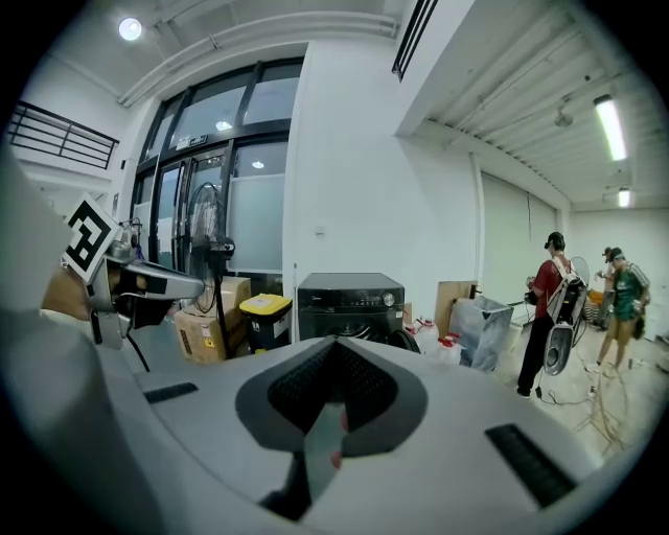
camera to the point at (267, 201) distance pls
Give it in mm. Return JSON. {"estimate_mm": 1833}
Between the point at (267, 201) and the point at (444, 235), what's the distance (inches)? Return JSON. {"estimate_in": 85.9}
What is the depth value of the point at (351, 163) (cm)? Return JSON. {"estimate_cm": 149.6}
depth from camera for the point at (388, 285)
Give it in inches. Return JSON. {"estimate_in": 34.3}
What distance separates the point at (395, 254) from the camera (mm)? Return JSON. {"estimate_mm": 1583}
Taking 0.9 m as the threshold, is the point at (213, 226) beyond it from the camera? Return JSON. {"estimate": true}
